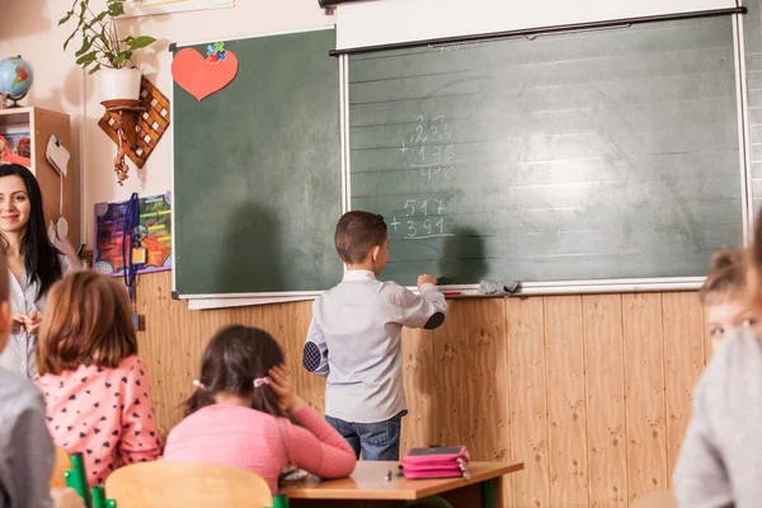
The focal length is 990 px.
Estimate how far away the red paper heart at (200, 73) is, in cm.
444.1
